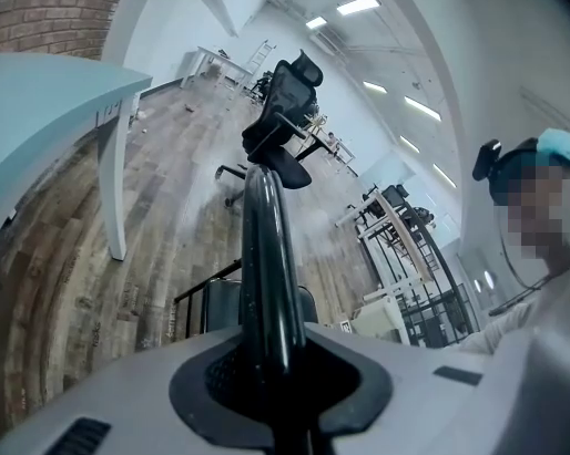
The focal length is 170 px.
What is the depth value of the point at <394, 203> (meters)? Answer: 3.15 meters
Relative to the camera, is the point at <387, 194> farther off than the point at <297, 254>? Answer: Yep
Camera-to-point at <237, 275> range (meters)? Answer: 0.96 meters
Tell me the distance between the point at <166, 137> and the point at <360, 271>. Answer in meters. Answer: 2.70 meters
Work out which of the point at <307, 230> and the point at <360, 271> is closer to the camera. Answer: The point at <307, 230>
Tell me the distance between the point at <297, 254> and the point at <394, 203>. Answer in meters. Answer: 2.83 meters
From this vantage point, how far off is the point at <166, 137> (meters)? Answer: 1.22 meters
